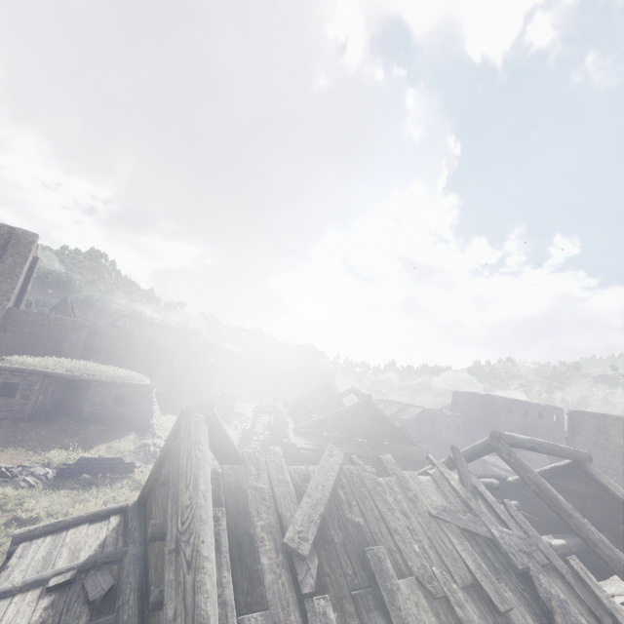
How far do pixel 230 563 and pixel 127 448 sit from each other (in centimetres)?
1723

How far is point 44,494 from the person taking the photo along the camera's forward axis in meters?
12.7

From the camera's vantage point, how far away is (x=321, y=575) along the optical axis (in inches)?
168

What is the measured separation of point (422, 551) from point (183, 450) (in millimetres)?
4309

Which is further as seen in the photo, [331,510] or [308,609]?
[331,510]

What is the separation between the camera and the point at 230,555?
4.05 meters

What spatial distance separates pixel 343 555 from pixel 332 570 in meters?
0.32

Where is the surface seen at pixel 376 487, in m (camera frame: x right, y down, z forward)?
(1.26, 3.43, 6.07)

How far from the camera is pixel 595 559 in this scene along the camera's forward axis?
10422 mm

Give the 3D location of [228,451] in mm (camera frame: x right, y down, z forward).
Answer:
(-1645, 2761, 6156)

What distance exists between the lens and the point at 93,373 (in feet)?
66.3

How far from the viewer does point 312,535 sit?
4531mm

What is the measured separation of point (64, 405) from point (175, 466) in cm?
2131

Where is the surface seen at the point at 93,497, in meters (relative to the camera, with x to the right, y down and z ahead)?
(-9.39, 7.97, 13.39)

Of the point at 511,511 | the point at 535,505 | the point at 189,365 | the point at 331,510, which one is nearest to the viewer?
the point at 331,510

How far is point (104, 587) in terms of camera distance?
17.7 feet

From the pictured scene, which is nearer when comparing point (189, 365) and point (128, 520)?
point (128, 520)

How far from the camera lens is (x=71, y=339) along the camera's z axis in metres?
25.5

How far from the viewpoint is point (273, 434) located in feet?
94.8

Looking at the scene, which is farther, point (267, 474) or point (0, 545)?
point (0, 545)

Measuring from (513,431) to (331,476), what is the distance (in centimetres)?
4367

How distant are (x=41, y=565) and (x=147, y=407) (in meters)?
16.0

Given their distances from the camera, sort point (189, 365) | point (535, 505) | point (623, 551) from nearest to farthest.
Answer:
point (623, 551), point (535, 505), point (189, 365)
